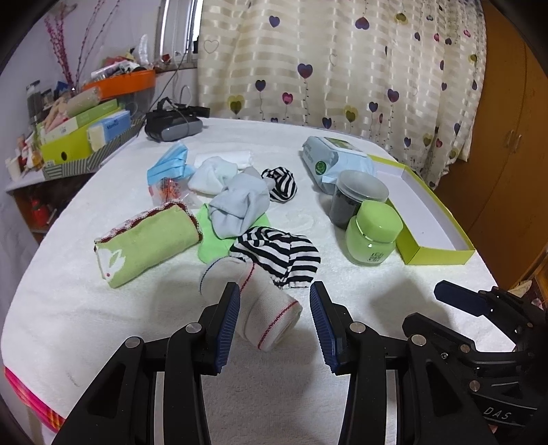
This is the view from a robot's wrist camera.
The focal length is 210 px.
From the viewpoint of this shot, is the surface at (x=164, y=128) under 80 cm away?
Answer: yes
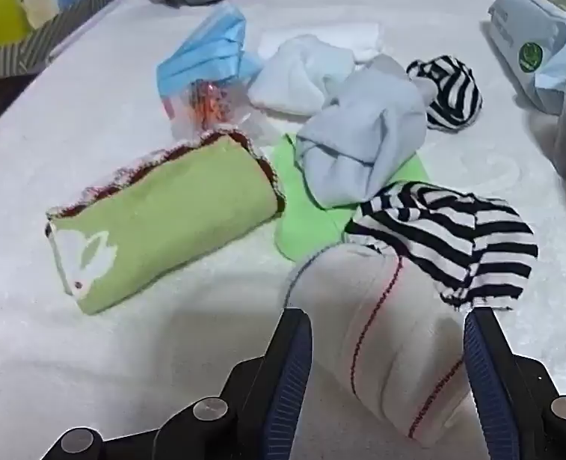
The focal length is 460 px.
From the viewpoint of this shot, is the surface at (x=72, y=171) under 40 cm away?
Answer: yes
